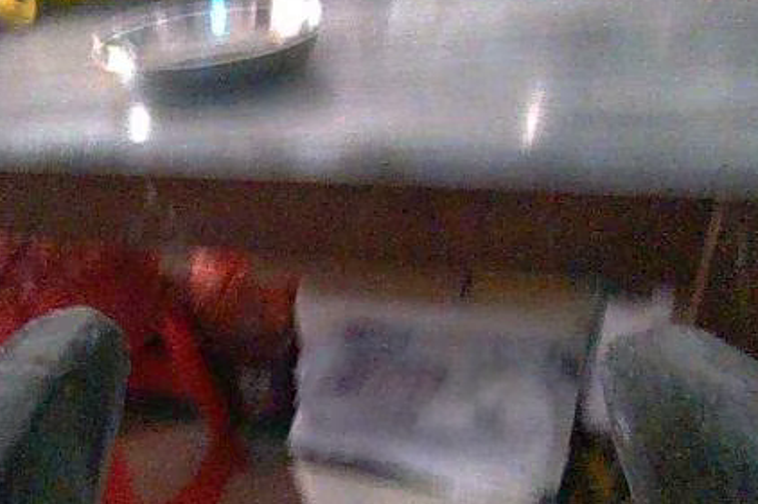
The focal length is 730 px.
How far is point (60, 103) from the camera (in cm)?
44.1
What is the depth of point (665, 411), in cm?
8.6
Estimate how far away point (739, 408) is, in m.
0.075
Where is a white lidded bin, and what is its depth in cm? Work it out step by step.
Position in the image: (430, 445)
Edge pixels: (290, 435), (570, 450)
Size in pixels = sqrt((570 - 290)^2 + (450 - 435)^2) = 280 px
Real size ≈ 31.4 cm
Distance from the camera = focal length * real size / size in pixels = 730 * 31.4 / 280 = 81.9 cm
